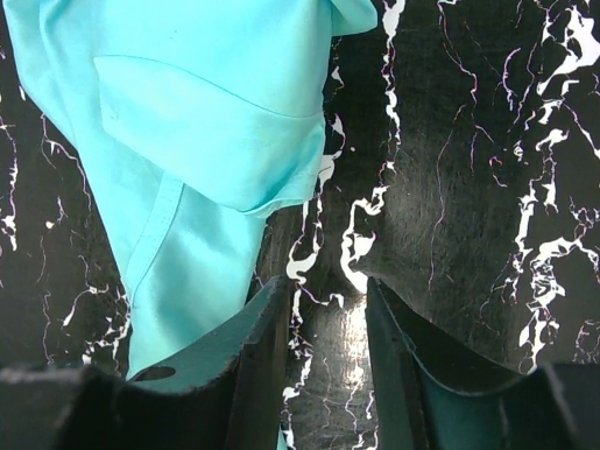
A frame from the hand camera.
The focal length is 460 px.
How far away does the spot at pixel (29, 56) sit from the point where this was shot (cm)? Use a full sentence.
The camera is separated from the spot at pixel (29, 56) by 30.6 cm.
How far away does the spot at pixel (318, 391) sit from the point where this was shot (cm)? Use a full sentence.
The camera is separated from the spot at pixel (318, 391) by 35.0 cm.
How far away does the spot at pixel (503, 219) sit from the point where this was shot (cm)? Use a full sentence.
The camera is separated from the spot at pixel (503, 219) by 31.3 cm.
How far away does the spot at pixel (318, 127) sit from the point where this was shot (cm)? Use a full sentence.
The camera is separated from the spot at pixel (318, 127) by 26.4 cm.
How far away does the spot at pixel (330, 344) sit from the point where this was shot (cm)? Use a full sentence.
The camera is separated from the spot at pixel (330, 344) by 34.3 cm.
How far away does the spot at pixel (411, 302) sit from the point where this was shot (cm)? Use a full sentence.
The camera is separated from the spot at pixel (411, 302) by 33.0 cm.
